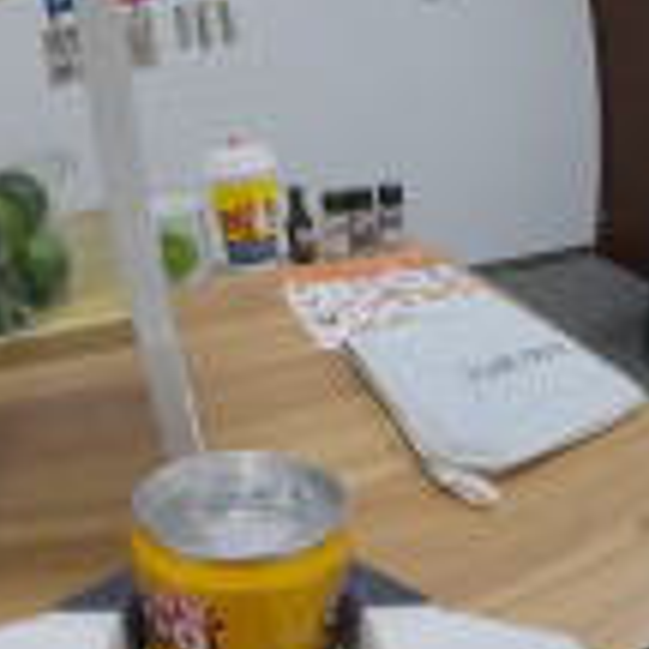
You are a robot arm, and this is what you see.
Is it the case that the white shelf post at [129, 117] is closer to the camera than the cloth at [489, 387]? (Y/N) Y.
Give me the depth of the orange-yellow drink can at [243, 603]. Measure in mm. 88 millimeters or so.
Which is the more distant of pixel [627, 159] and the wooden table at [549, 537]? Pixel [627, 159] is further.
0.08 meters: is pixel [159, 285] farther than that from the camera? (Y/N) Y.
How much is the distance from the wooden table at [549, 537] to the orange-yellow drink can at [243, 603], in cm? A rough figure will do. Roughly 23 centimeters.
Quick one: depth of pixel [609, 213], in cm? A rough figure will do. Around 255 centimeters.
